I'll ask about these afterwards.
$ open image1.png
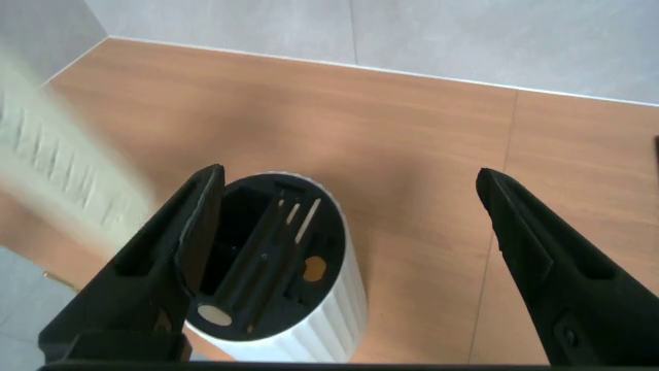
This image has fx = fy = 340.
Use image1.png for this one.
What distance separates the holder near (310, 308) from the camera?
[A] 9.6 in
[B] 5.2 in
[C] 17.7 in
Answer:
A
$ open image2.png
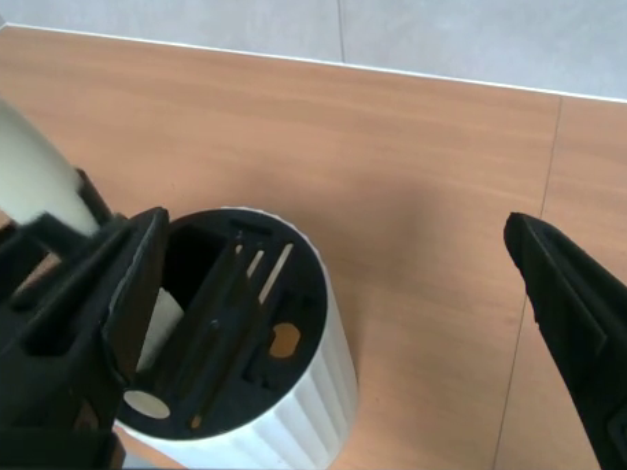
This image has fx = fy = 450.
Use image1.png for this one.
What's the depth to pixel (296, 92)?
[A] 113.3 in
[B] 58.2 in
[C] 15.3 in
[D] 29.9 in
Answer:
D
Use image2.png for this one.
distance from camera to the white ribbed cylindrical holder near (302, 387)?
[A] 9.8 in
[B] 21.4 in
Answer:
A
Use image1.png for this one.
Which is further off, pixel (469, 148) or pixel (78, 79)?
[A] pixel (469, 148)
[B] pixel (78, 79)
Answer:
B
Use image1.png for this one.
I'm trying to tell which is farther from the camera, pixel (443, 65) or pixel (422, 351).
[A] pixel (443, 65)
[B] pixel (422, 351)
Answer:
A
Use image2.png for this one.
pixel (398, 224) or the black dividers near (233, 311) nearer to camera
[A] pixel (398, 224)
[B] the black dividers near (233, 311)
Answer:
B
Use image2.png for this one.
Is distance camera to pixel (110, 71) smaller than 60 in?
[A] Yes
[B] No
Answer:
A
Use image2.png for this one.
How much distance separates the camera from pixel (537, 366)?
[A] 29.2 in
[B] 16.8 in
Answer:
B
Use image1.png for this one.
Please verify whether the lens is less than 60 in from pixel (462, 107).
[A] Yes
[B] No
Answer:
A
